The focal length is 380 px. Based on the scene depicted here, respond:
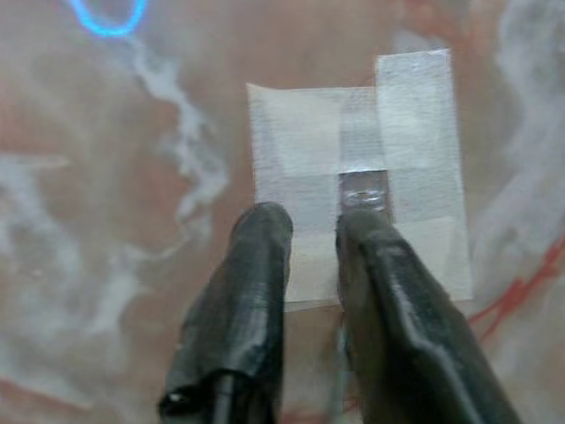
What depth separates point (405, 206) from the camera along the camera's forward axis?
16.2cm

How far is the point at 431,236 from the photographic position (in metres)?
0.169

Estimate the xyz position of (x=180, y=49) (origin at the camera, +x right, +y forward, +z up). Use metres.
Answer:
(-0.037, 0.132, 0.059)

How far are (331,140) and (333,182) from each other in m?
0.017

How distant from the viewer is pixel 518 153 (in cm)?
16.7

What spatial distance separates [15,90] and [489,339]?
0.768 feet

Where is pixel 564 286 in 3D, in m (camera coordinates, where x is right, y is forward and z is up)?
(0.146, 0.193, -0.039)

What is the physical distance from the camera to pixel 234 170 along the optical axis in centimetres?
14.6

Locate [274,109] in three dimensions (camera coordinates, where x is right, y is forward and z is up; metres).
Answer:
(-0.003, 0.143, 0.040)

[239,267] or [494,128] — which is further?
[494,128]

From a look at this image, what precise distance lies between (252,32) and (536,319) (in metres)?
0.197

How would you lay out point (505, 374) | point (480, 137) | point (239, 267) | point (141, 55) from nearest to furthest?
point (239, 267) < point (141, 55) < point (480, 137) < point (505, 374)

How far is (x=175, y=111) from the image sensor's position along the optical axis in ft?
0.448

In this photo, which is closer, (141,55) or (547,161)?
(141,55)

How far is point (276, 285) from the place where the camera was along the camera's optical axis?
6.4 centimetres

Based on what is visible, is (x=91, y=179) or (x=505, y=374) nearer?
(x=91, y=179)

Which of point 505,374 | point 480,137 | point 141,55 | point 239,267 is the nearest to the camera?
point 239,267

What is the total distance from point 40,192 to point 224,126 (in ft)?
0.233

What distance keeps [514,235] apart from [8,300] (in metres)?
0.220

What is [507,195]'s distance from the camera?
6.77 inches

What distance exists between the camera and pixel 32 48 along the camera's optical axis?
123mm

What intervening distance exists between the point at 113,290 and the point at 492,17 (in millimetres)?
190

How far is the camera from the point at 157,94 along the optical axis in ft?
0.440
